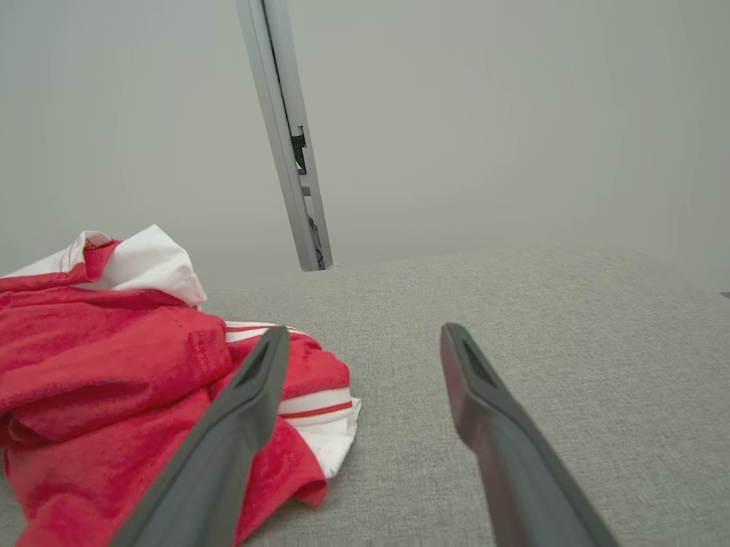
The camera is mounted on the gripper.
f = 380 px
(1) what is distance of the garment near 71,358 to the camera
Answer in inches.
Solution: 6.8
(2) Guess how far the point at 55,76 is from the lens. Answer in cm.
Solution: 58.9
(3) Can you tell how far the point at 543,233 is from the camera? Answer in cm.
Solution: 74.3
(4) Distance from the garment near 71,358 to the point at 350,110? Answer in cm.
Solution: 57.1
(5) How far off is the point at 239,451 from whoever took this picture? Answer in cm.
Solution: 6.8
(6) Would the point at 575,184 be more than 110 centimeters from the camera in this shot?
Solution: nope
